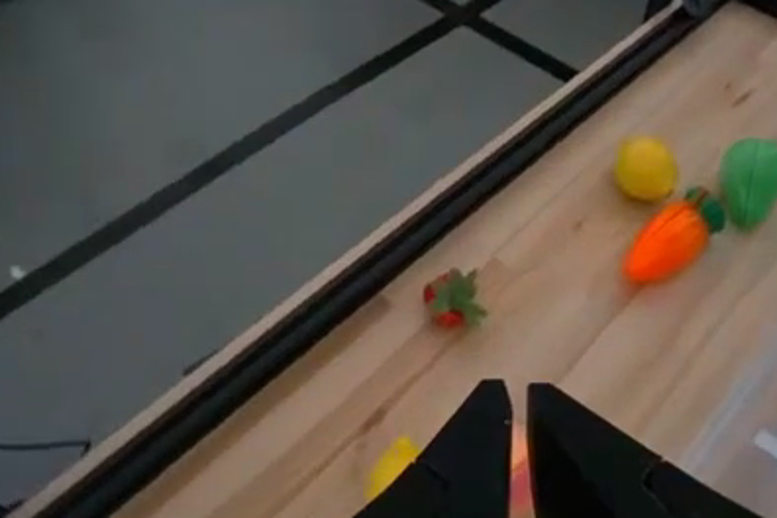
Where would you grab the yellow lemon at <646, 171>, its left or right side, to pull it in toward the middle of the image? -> left
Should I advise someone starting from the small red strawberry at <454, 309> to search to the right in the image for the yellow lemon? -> yes
